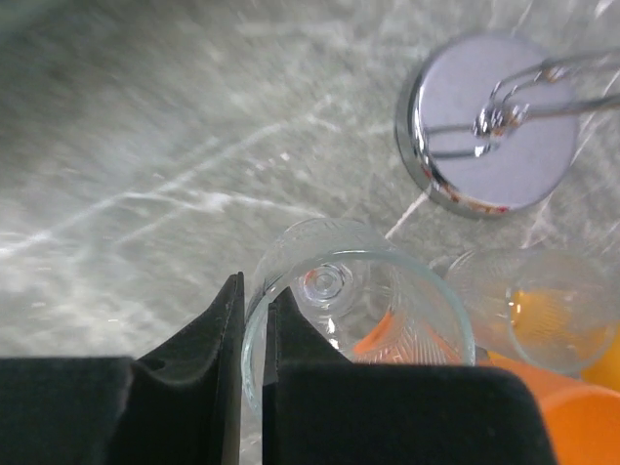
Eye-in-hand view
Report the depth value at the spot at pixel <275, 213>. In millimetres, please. 323
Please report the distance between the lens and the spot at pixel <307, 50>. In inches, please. 13.0
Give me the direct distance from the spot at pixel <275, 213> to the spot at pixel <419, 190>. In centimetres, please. 11.7
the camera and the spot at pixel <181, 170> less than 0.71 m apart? Yes
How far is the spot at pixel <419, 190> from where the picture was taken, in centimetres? 34.7
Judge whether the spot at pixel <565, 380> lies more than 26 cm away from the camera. No
